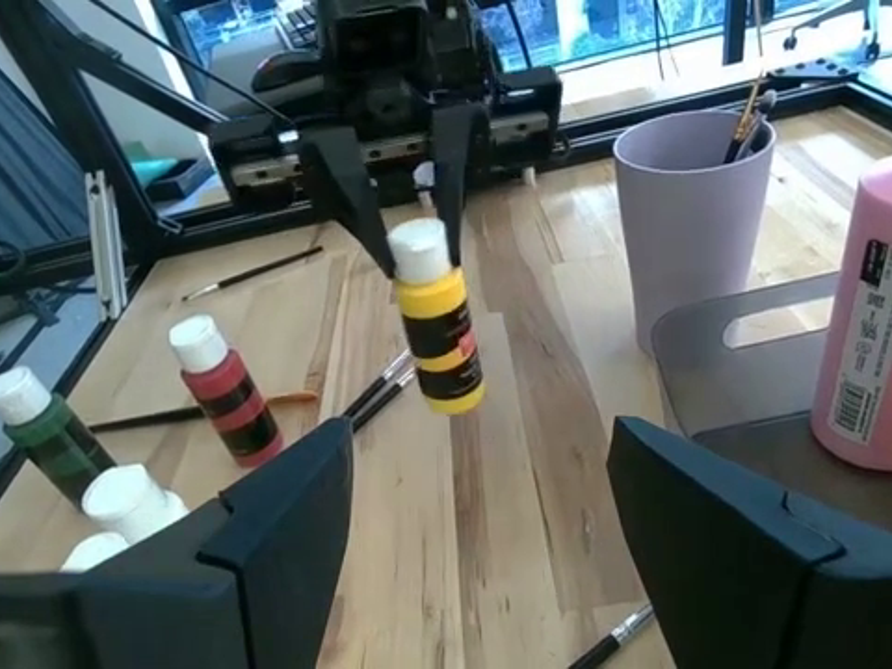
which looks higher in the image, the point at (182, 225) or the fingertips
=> The point at (182, 225)
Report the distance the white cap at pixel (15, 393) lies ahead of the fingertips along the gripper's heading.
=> Approximately 0.196 m
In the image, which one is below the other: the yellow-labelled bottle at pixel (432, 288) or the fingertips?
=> The fingertips
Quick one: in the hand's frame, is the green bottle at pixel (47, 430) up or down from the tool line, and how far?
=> 0.113 m down
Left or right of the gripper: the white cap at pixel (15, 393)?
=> Left
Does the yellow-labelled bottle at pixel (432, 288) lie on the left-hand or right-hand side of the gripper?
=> Left
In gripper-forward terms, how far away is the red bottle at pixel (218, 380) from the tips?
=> Approximately 0.208 m
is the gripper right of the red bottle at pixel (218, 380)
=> Yes
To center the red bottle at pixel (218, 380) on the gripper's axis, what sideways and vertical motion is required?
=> 0.131 m to the left, then 0.086 m down
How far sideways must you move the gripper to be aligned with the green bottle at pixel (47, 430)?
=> 0.229 m to the left
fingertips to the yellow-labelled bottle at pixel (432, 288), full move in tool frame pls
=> 0.012 m to the left, then 0.022 m down, then 0.169 m forward
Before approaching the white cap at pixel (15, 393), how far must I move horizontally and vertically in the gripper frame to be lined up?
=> 0.238 m to the left, then 0.088 m down
